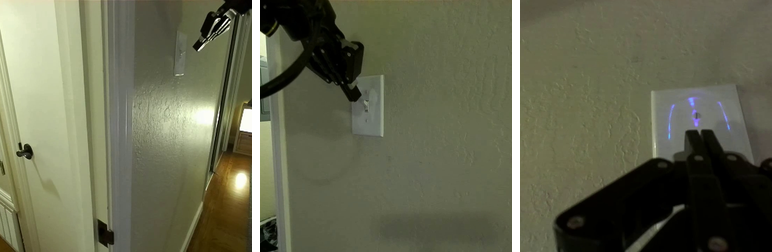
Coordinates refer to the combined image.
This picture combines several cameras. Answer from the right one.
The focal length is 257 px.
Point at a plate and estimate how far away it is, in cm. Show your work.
Pixel: (712, 105)
Edge pixels: (652, 126), (745, 123)
Size in pixels = √((745 − 652)² + (126 − 123)²) = 93 px
Physical size ≈ 8.2 cm
Distance = focal length × physical size ÷ size in pixels = 257 × 8.2 ÷ 93 = 22.7 cm
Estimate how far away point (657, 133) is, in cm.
22.9
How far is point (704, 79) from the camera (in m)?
0.25
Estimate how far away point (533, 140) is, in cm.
24.0
